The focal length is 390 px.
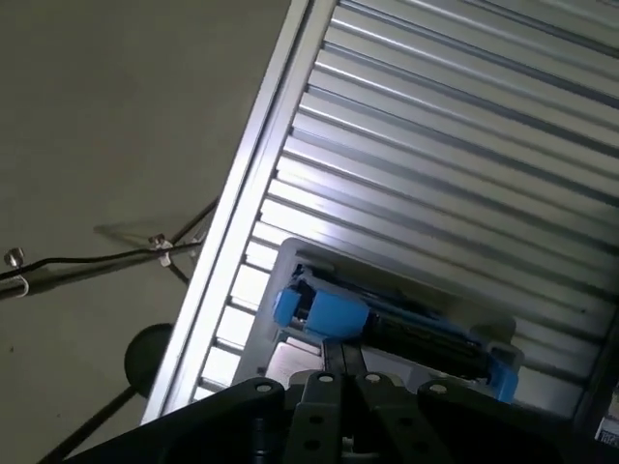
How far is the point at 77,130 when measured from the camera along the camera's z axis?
114.7 cm

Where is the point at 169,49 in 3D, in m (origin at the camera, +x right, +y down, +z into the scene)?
(-0.419, -0.565, 1.142)

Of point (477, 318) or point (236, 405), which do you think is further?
point (477, 318)

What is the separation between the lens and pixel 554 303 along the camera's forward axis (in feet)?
1.10

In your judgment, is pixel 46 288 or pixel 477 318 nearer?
pixel 477 318

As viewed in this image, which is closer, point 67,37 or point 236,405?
point 236,405

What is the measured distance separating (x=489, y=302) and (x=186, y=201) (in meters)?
0.97

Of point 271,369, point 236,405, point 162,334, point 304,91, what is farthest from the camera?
point 162,334

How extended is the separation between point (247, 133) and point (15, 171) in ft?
3.85

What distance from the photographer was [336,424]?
0.08 metres

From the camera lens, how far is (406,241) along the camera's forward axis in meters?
0.34

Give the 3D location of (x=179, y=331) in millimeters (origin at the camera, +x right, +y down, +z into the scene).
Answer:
(-115, 83, 340)

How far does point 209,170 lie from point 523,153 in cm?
94.8

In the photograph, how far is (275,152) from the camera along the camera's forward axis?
0.34m

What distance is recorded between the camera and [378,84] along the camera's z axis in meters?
0.34

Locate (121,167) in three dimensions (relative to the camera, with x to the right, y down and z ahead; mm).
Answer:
(-564, -210, 1145)

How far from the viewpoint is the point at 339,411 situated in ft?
0.29

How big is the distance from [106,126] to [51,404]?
0.86 metres

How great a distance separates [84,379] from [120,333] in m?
0.18

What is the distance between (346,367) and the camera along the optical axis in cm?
13.3

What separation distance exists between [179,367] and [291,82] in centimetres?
27.4

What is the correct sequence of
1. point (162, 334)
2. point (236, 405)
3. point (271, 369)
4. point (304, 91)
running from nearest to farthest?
point (236, 405)
point (271, 369)
point (304, 91)
point (162, 334)

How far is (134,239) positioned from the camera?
1144 mm
